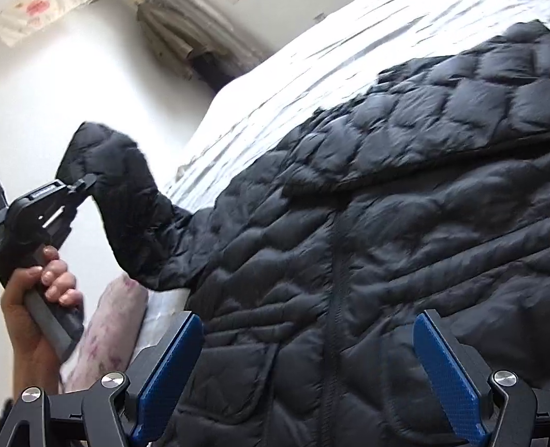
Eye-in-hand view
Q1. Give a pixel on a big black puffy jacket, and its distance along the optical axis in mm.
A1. (412, 237), 251 mm

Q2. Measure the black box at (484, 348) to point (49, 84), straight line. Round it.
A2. I don't see any black box in this image.

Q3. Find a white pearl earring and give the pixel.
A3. I don't see the white pearl earring anywhere in the frame.

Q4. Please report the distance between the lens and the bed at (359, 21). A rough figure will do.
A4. That's 862 mm.

